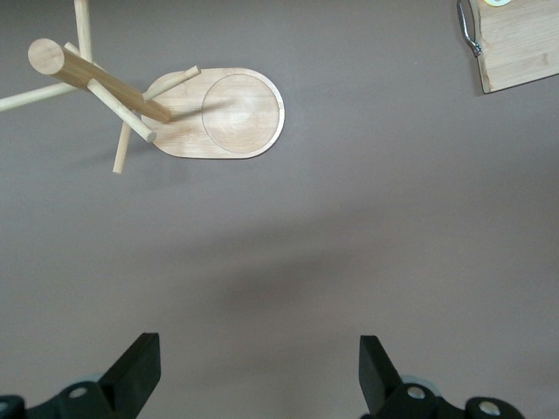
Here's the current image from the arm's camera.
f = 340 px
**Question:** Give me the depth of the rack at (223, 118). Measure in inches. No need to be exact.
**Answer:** Roughly 21 inches.

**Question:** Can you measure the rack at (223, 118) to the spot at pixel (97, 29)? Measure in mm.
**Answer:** Just about 225 millimetres.

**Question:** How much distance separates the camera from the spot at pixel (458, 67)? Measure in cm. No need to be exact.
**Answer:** Roughly 54 centimetres.

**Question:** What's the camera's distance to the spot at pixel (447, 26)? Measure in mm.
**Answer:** It's 526 millimetres away.

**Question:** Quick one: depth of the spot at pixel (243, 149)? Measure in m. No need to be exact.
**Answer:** 0.53 metres from the camera.

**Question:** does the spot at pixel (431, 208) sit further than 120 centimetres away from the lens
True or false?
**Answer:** false

